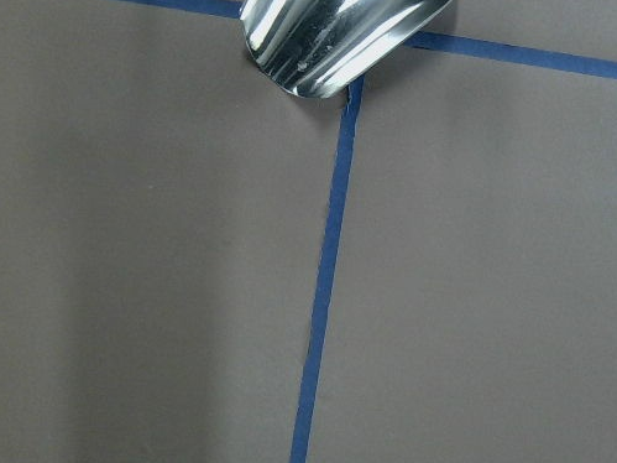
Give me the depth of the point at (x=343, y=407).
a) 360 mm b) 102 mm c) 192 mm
a
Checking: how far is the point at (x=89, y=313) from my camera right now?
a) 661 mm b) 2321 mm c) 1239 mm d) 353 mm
d
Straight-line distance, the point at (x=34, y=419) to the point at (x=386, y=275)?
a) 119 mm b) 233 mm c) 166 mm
b
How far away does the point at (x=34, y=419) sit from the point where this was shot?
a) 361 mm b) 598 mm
a
